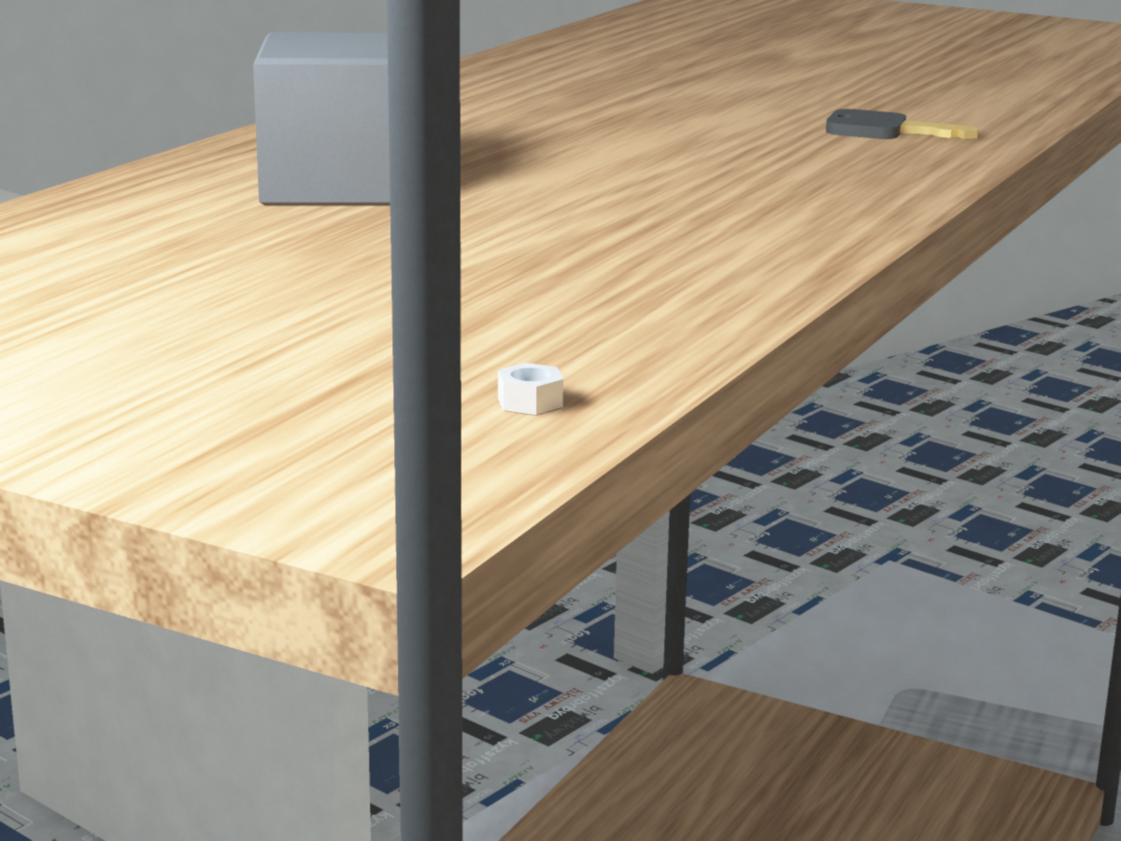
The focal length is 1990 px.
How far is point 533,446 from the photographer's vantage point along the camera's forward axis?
303 millimetres

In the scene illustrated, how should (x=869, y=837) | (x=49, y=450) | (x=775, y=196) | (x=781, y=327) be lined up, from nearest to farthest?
(x=49, y=450) → (x=781, y=327) → (x=775, y=196) → (x=869, y=837)

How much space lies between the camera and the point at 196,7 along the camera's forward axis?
2.849 m

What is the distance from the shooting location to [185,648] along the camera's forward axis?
2134 millimetres

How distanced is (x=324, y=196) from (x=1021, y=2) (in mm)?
3723

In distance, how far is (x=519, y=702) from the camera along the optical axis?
2.681m

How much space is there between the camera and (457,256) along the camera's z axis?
9.24 inches

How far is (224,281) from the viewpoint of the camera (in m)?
0.378

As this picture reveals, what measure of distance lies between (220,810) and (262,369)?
192.0 cm

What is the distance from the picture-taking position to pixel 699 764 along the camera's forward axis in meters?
0.760

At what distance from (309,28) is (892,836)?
242.4 cm

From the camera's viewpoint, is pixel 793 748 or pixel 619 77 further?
pixel 793 748

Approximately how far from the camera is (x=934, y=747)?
77.5cm

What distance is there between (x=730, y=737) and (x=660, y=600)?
195.1cm

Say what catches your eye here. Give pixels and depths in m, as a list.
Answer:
- key [889, 125]: 0.497 m
- nut [530, 389]: 0.313 m

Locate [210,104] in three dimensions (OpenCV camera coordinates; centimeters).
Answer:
(-51.2, -46.3, 290.8)

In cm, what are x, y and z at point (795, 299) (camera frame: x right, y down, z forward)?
(4.4, -2.3, 37.3)
